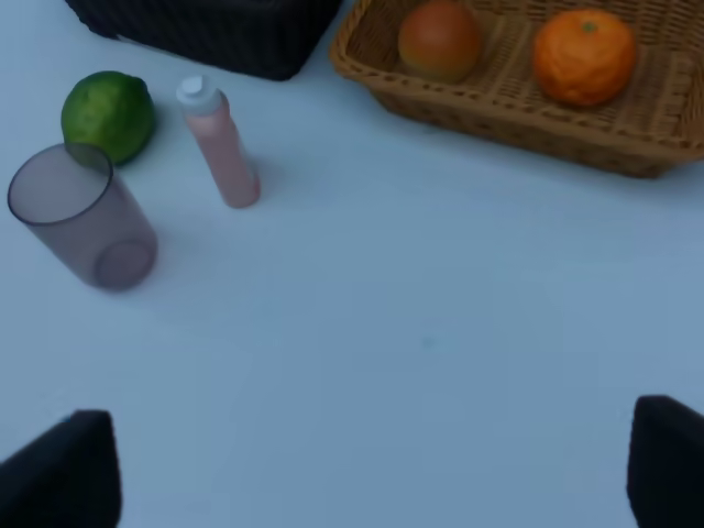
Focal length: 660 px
the translucent mauve cup z-depth: 46.6 cm
lateral move to align with the translucent mauve cup: left 20.0 cm
